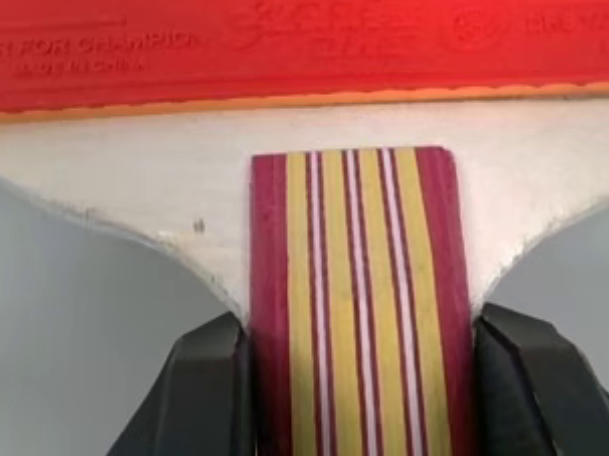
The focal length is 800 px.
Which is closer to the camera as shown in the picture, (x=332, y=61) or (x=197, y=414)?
(x=197, y=414)

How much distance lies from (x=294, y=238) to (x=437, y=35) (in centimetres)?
3.4

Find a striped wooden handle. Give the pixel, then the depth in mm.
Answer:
(364, 386), 78 mm

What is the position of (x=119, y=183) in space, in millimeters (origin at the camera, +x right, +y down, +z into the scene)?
(-23, -5, 96)

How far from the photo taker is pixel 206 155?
0.317 ft

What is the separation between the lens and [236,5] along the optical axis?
0.10 m

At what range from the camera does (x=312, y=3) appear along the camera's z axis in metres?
0.10

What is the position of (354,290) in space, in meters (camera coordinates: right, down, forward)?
(0.005, 0.007, 0.083)

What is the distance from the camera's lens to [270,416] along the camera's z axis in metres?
0.08

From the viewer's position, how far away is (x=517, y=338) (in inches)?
3.07

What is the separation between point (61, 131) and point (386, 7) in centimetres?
4.4

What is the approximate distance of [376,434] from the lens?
0.249 ft

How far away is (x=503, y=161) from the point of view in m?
0.10

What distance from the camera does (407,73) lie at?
0.331 ft

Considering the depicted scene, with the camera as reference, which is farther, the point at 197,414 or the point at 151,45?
the point at 151,45

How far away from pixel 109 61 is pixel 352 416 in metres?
0.05
